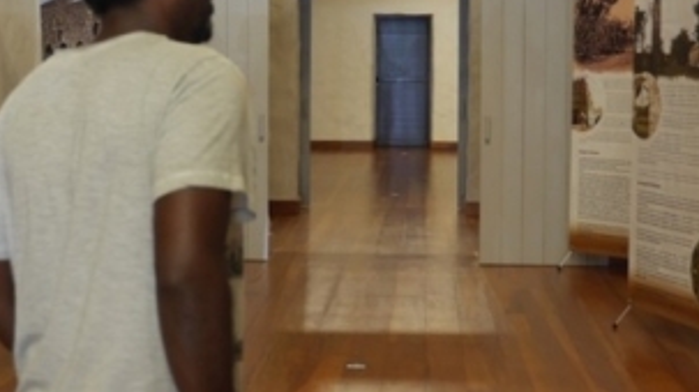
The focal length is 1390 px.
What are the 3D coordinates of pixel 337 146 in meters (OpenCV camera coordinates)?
(-0.18, -0.76, 21.29)

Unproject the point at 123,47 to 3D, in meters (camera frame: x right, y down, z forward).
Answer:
(-0.27, -0.18, 1.66)

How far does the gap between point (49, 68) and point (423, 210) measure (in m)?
11.9

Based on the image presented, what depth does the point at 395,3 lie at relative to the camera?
21.1 m

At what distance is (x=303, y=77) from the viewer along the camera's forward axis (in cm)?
1328

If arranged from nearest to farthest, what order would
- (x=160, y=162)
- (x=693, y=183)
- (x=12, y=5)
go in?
1. (x=160, y=162)
2. (x=693, y=183)
3. (x=12, y=5)

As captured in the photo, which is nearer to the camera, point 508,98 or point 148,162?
point 148,162

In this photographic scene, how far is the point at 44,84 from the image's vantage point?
1.71 metres

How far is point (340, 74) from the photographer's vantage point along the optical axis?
69.4 feet

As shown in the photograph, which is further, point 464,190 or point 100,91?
point 464,190

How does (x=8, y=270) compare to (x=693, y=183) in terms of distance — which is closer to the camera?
(x=8, y=270)

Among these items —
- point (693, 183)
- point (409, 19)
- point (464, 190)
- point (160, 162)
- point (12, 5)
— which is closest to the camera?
point (160, 162)

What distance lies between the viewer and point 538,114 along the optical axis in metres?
10.1

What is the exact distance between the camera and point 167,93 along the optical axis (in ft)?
5.26

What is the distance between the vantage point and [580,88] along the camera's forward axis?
9530 mm

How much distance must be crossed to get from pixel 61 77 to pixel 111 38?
0.27 feet

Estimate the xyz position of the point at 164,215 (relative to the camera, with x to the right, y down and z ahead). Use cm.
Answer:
(-21, 2, 157)

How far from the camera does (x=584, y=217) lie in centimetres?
974

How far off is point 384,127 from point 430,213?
8.26 metres

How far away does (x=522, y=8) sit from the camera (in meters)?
10.0

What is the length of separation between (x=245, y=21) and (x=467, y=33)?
3544 millimetres

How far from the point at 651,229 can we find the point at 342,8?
46.0 feet

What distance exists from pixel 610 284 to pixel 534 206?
39.4 inches
